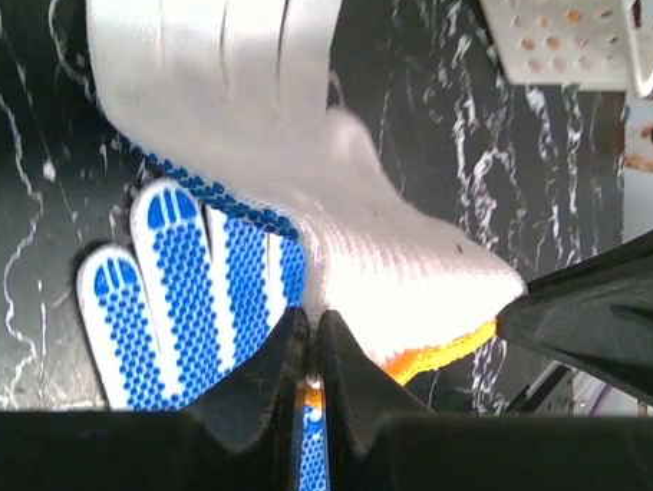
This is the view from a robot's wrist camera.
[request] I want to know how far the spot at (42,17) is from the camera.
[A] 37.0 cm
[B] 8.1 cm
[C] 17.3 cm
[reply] C
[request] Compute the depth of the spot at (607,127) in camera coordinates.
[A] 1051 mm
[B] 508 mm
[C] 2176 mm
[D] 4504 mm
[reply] B
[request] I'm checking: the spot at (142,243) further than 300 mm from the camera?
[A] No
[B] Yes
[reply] A
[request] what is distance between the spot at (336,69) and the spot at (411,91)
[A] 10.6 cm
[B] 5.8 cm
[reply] B
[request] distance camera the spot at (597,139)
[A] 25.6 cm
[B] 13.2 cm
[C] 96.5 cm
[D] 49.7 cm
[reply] D
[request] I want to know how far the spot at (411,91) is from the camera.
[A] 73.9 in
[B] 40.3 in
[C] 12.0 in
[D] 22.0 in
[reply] C
